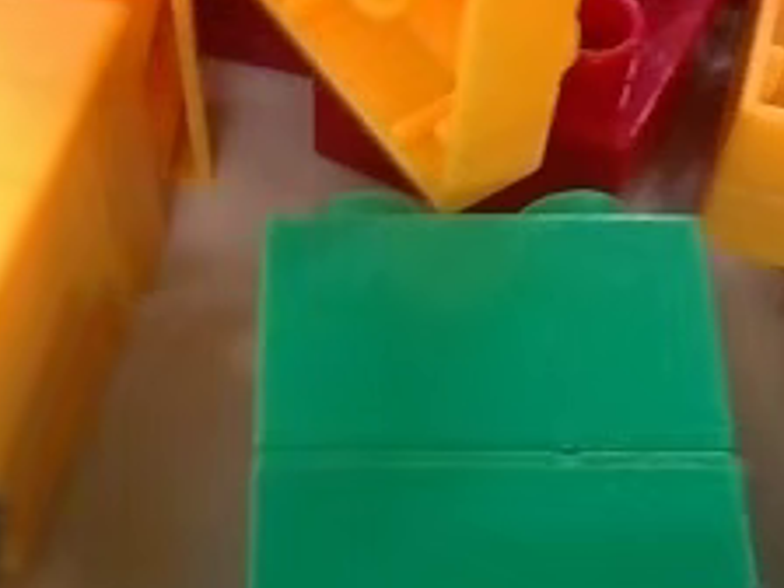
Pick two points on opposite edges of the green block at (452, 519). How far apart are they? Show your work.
Actual size: about 3.2 cm
Edges: (253, 519), (743, 519)
Size in the image = 743 - 253 = 490 px
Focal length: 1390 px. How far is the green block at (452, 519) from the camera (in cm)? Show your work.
Depth = focal length * actual size / size in the image = 1390 * 3.2 / 490 = 9.1 cm
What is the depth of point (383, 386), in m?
0.10
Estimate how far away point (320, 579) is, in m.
0.09
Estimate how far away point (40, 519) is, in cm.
11.6
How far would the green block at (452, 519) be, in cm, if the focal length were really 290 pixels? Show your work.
Depth = focal length * actual size / size in the image = 290 * 3.2 / 490 = 1.9 cm
